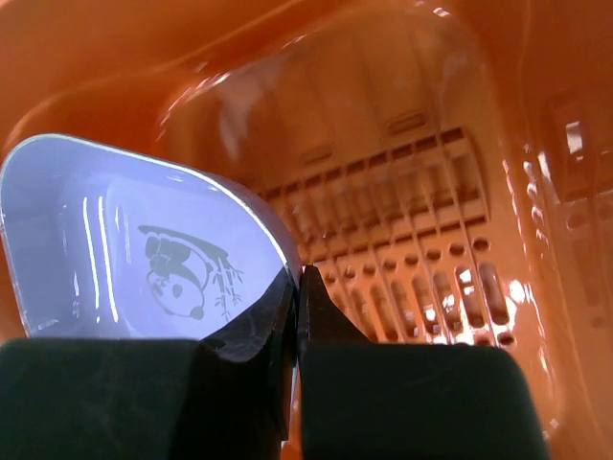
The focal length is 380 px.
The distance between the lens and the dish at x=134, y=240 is 18.8 centimeters.
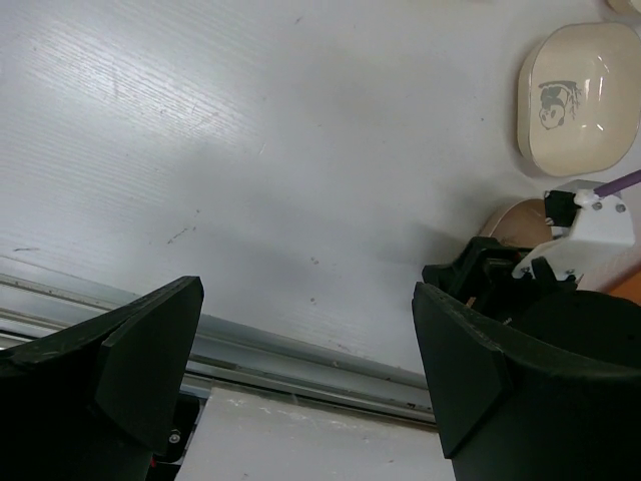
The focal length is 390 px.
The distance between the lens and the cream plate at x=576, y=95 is 42.3 centimeters.
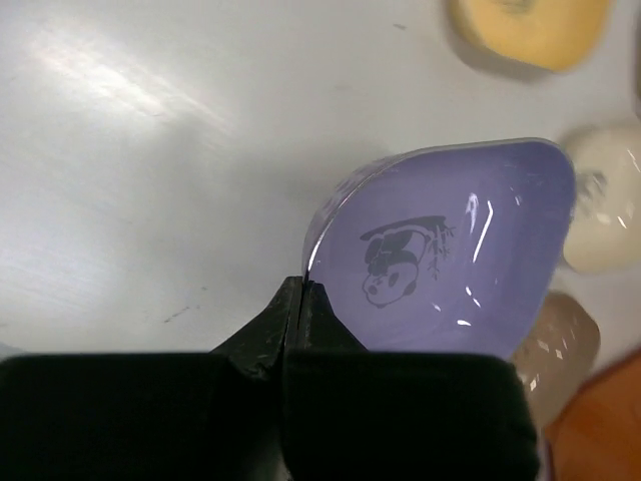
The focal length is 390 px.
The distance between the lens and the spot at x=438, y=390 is 3.2 centimeters.
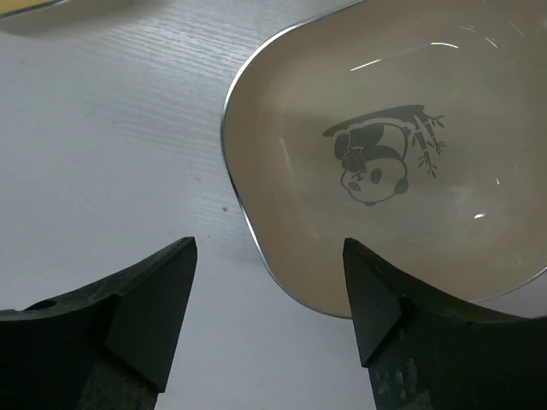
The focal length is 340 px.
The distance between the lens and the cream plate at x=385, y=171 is 17.7 centimeters.
